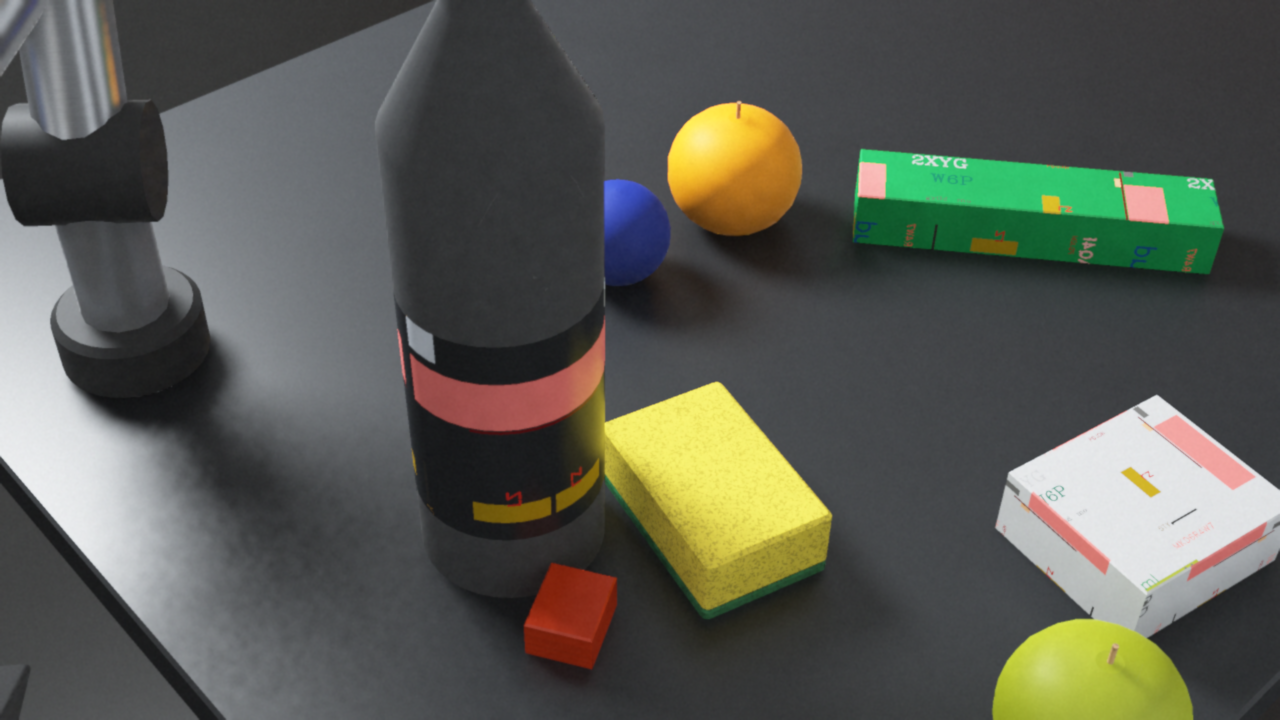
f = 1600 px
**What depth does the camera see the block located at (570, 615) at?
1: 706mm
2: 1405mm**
1

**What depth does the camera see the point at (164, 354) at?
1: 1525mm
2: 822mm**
2

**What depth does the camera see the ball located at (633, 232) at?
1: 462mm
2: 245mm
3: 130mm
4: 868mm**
4

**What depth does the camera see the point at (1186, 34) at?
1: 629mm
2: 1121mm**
2

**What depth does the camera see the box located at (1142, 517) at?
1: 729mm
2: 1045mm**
1

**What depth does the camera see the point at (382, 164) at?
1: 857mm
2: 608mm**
2

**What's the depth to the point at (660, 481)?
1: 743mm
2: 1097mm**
1

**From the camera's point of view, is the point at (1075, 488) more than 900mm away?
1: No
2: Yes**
1

